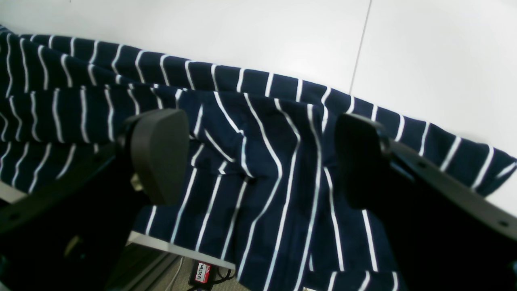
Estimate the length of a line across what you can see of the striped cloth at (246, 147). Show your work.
Physical size ≈ 19.3 cm
Edges: (221, 259), (263, 72)
Size in the image = √((263 − 221)² + (259 − 72)²) = 192 px
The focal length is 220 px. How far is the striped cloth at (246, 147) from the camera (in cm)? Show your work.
Depth = focal length × physical size ÷ size in the image = 220 × 19.3 ÷ 192 = 22.1 cm
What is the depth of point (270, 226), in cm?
21.7
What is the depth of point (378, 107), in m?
0.225
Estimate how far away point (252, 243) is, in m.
0.216
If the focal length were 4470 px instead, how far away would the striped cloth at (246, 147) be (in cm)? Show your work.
Depth = focal length × physical size ÷ size in the image = 4470 × 19.3 ÷ 192 = 449.3 cm
